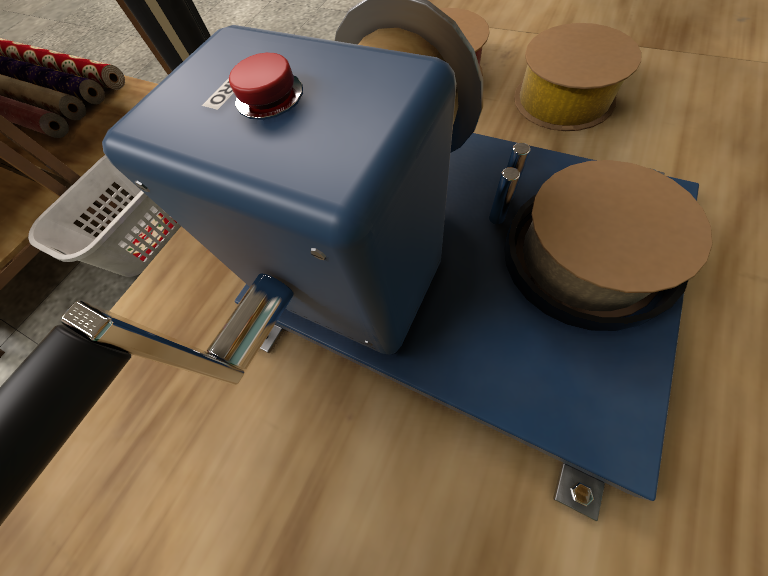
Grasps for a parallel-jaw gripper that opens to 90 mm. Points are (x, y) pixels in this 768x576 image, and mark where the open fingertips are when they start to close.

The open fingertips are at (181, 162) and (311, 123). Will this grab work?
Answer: No

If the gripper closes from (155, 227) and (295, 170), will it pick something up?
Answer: No

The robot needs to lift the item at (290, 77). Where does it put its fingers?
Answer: [[209, 114], [324, 70]]

